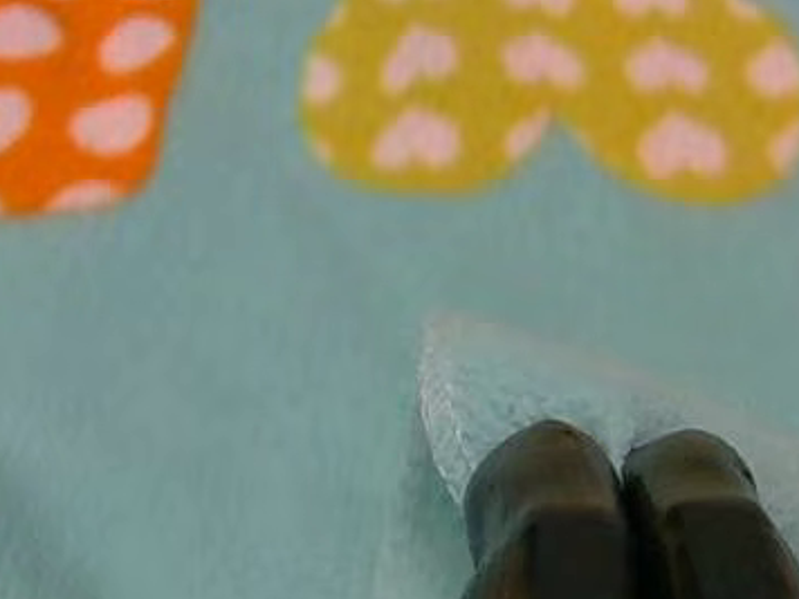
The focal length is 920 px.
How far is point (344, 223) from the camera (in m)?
0.200
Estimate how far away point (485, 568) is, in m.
0.073
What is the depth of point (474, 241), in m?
0.199
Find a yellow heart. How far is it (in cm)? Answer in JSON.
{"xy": [524, 14], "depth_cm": 23.8}
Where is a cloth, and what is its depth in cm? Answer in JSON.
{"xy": [120, 431], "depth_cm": 17.1}
